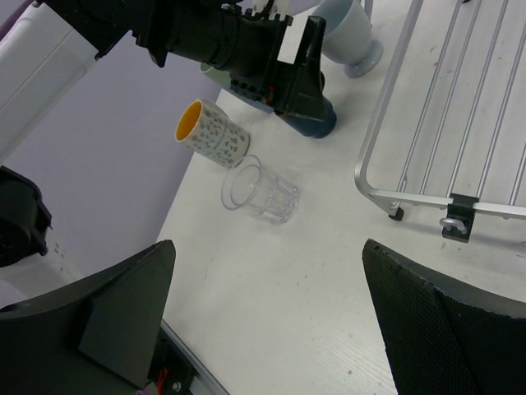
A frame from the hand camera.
To fit around the mug at (207, 131), the fingers should spread 9 centimeters.
At full length, the mug at (207, 131) measures close to 14 centimeters.
From the viewpoint of this photo, the mug at (207, 131) is 58 centimeters away.
